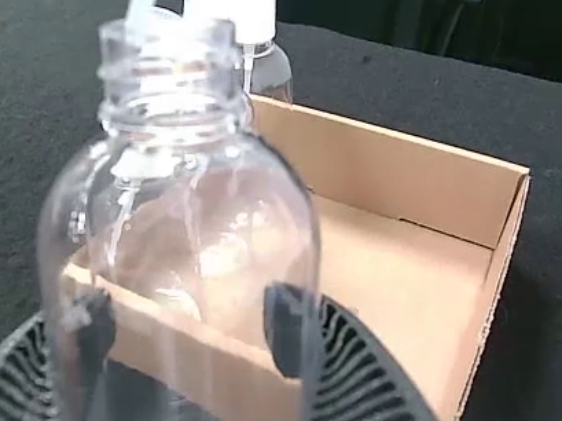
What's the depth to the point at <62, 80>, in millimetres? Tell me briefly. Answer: The point at <62, 80> sits 400 millimetres from the camera.
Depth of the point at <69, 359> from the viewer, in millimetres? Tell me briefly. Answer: In this image, the depth of the point at <69, 359> is roughly 96 millimetres.
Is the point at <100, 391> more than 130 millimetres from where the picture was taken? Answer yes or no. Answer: No
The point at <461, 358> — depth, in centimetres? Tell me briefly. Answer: The point at <461, 358> has a depth from the camera of 26.3 centimetres.
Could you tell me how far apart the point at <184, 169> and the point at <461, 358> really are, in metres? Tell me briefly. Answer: From the point at <184, 169> to the point at <461, 358> it is 0.199 metres.
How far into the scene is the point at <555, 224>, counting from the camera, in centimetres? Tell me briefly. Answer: Along the camera's viewing axis, the point at <555, 224> is 32.1 centimetres out.
